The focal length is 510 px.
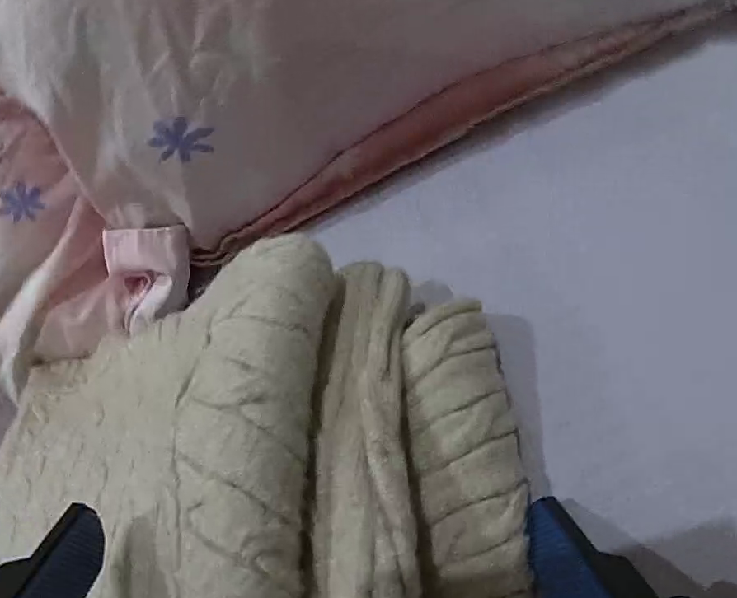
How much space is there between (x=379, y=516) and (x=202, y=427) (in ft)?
0.146

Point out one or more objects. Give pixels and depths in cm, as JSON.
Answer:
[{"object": "sweater", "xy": [284, 531], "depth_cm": 9.4}, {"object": "sheet", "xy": [712, 292], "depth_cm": 11.5}]

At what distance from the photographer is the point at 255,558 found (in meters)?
0.089

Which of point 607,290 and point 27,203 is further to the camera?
point 27,203

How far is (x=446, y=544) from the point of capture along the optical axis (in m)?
0.101

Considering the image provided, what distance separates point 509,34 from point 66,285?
0.803 feet

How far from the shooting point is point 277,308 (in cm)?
12.5

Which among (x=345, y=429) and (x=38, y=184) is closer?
(x=345, y=429)

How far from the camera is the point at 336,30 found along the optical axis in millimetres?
152

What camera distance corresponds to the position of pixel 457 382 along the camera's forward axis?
0.120m

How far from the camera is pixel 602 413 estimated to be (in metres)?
0.118

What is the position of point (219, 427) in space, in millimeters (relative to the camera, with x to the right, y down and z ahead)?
(-32, 28, 105)

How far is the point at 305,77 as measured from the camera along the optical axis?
16.5 centimetres

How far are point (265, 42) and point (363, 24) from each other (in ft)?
0.106

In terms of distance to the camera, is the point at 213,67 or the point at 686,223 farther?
the point at 213,67

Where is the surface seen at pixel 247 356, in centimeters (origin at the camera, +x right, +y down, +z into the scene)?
(-2.8, 1.3, 11.6)

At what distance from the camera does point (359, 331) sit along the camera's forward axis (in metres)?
0.130

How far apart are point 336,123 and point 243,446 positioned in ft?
0.428
